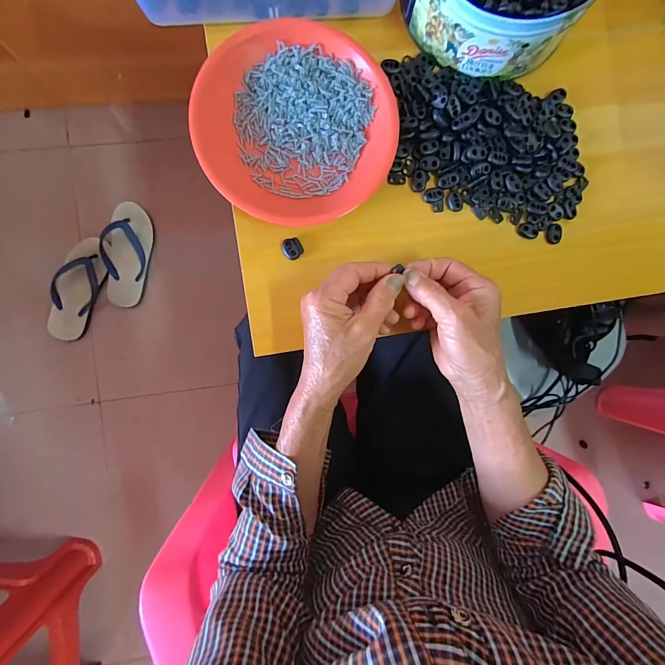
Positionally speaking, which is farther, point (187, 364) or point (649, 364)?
point (649, 364)

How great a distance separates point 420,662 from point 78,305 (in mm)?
882

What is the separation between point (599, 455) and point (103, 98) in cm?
144.6

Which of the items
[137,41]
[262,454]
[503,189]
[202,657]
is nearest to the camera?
[202,657]

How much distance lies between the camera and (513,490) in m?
0.33

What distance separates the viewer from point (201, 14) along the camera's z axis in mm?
346

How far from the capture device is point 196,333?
33.55 inches

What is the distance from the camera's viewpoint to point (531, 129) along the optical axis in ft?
1.22

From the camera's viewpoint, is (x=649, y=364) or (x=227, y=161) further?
(x=649, y=364)

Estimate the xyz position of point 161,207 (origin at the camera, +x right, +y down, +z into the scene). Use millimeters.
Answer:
(-391, -288, 806)

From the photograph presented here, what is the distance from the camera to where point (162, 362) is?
0.83 metres

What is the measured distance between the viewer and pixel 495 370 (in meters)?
0.30

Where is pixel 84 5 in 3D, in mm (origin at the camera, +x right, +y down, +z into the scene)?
(-423, -557, 600)

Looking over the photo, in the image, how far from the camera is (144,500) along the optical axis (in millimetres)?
784

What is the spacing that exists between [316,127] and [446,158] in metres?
0.14

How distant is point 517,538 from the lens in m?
0.34

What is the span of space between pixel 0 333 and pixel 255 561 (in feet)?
2.73

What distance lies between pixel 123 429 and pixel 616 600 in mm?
882

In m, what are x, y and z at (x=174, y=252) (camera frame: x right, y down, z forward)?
(-0.368, -0.187, 0.820)

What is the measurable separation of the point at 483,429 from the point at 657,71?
0.45m

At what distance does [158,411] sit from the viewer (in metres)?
0.82

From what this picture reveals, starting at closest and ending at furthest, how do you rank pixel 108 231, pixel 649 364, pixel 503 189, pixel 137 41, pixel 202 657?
pixel 202 657, pixel 503 189, pixel 137 41, pixel 108 231, pixel 649 364
